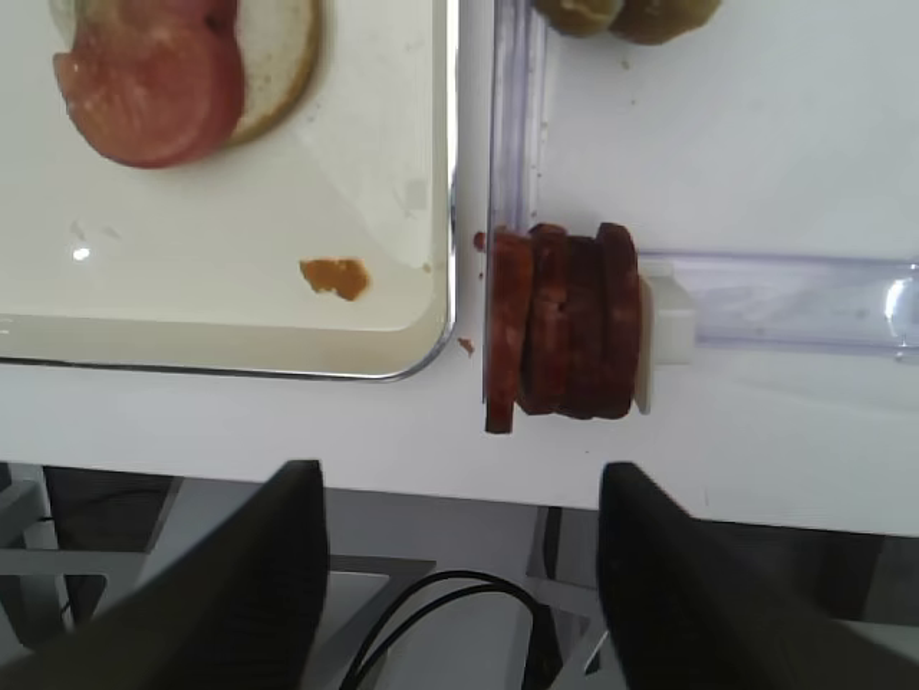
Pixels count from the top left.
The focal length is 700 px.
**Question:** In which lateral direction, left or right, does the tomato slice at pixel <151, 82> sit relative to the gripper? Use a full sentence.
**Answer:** To grasp the tomato slice at pixel <151, 82>, the jaws have to slide left.

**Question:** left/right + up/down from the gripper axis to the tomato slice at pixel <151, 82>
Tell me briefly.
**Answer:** Shift 0.097 m left and 0.057 m up.

